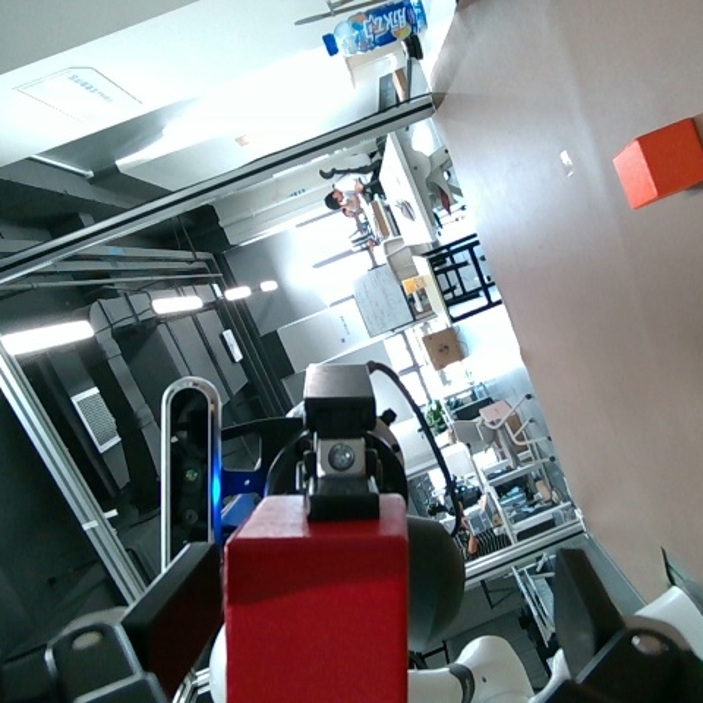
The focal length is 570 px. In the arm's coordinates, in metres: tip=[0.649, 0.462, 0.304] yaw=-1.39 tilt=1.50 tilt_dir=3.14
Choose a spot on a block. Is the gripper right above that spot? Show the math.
Block: at (315, 615)
Spot straight below the gripper: (392, 560)
Error right in the image ≈ 0.007 m, after correcting for the viewing angle (in raw pixels, the point is left of the landing spot)
Error up in the image ≈ -0.004 m
Image right, in the arm's axes = (cos(yaw), sin(yaw)) = (cos(-1.39), sin(-1.39)) = (0.180, -0.984)
Image up, in the arm's axes = (-sin(yaw), cos(yaw)) = (0.984, 0.180)
Move = error right × image right + error up × image up = 0.007 × (0.180, -0.984) + (-0.004) × (0.984, 0.180) = (-0.003, -0.008) m
Goal = tip + move = (0.649, 0.462) + (-0.003, -0.008) = (0.646, 0.454) m
Distance to move = √((-0.003)² + (-0.008)²) = 0.009 m
Lined up (within 0.02 m)? 0.009 < 0.02, so yes
